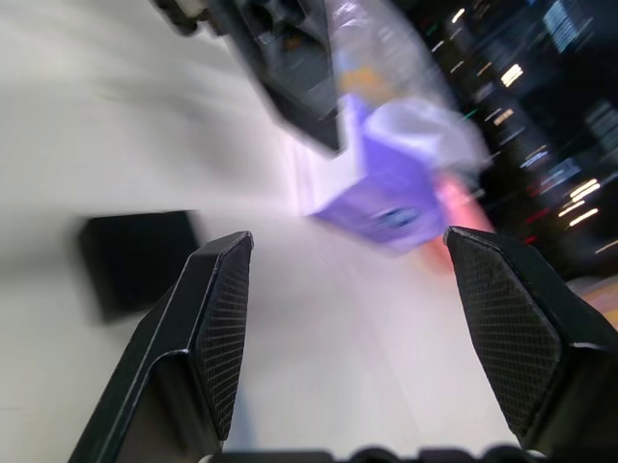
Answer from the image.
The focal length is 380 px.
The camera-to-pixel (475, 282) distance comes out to 87 millimeters.
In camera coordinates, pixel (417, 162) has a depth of 347 millimeters.
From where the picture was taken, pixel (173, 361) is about 59 millimeters away.
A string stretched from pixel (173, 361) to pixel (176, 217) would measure 148 millimeters.
